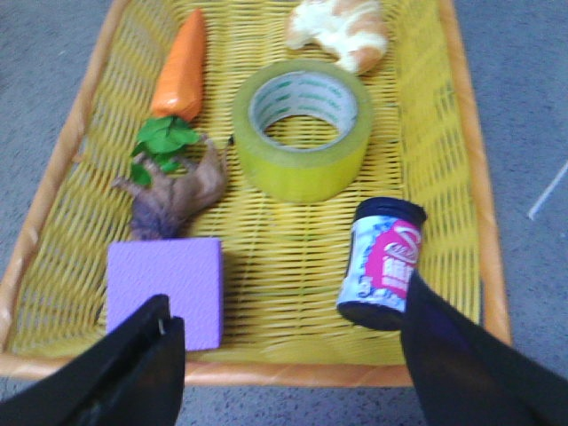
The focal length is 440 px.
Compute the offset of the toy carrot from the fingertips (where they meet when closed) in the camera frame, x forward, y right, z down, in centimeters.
(24.9, -8.8, -12.1)
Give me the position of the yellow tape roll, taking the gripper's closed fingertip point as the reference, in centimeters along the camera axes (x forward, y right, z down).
(25.2, 2.7, -12.8)
